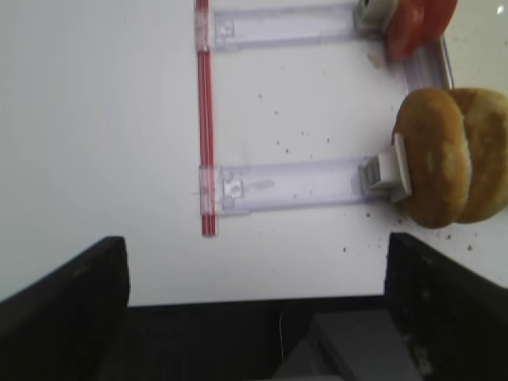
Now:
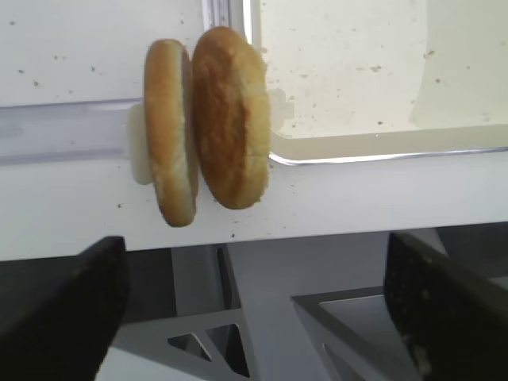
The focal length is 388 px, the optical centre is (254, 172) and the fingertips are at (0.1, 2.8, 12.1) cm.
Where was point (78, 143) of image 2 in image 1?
[315, 192]
